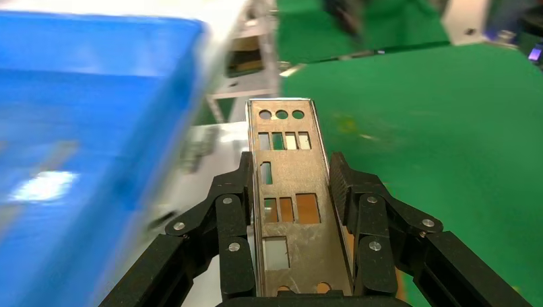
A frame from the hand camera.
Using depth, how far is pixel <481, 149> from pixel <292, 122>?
51 cm.
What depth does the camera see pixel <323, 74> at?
79 cm.
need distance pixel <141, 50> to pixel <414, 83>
61 cm.
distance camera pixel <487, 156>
52 cm.
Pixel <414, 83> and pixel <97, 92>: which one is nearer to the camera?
Pixel <97, 92>.
